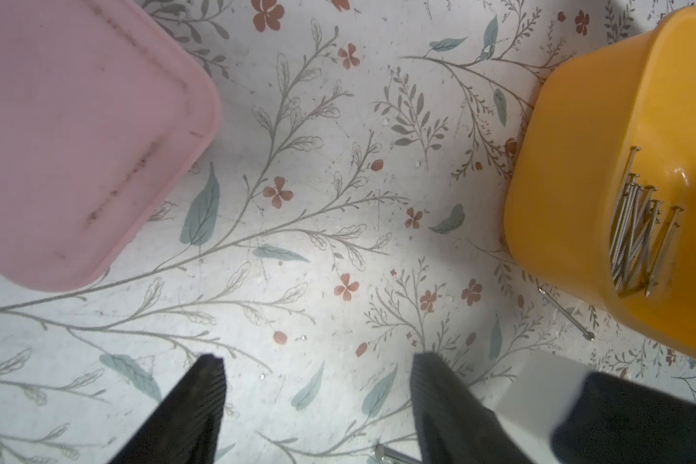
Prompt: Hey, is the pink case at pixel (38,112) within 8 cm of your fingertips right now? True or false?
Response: false

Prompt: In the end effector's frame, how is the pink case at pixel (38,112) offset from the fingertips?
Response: 8.4 cm to the left, 6.3 cm up, 3.4 cm forward

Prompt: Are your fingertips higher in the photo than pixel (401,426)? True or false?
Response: true

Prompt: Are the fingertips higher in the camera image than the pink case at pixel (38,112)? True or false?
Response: false

